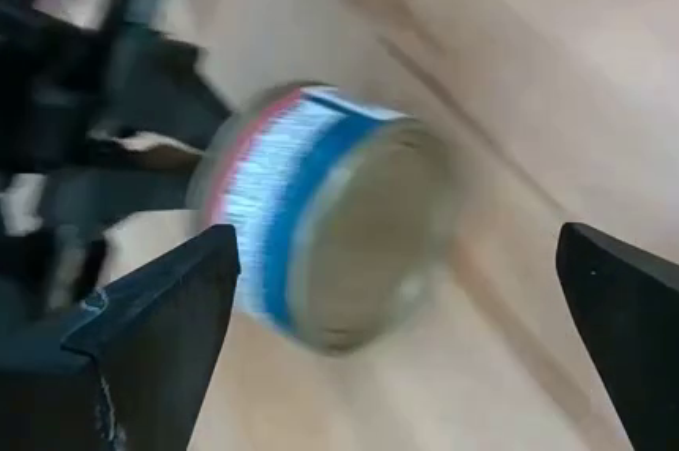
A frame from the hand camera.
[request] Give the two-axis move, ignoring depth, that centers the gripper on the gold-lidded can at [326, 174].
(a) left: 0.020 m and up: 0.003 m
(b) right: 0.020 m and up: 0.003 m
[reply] a
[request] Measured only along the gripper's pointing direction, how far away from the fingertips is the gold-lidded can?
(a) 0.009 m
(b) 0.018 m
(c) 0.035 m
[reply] c
